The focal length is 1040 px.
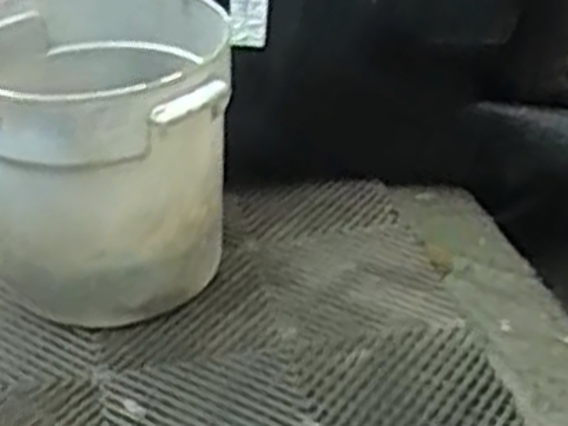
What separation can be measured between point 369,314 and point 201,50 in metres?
0.357

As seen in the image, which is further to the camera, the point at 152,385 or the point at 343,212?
the point at 343,212

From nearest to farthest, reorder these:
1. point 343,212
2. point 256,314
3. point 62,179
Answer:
1. point 62,179
2. point 256,314
3. point 343,212

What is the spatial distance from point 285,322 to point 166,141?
0.266 m

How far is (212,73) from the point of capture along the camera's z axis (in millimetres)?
1052

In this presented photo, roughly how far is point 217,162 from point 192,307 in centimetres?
16.9

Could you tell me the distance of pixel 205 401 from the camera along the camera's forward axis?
1.064m

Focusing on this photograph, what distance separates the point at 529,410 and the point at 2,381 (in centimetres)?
54.5

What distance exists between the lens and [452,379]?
1.091 m

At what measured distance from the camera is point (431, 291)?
1.209 meters

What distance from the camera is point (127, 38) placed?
4.031ft

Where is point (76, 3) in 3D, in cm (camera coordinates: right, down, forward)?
(-24.5, -24.8, 121.4)

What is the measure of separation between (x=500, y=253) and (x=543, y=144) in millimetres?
187

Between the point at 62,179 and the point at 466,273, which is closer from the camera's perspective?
the point at 62,179

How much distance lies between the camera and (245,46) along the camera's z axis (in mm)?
1305

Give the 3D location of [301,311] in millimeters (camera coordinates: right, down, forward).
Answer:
(20, 112, 1189)

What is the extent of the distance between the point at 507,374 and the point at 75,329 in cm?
46.7

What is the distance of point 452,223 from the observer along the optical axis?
1339 mm

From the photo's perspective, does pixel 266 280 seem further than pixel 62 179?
Yes

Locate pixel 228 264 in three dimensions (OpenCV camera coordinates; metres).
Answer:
(-0.067, 0.063, 1.265)

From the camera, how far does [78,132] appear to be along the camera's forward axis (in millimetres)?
985

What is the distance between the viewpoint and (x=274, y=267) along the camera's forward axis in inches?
50.14

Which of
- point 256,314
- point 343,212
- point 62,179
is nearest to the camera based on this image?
point 62,179
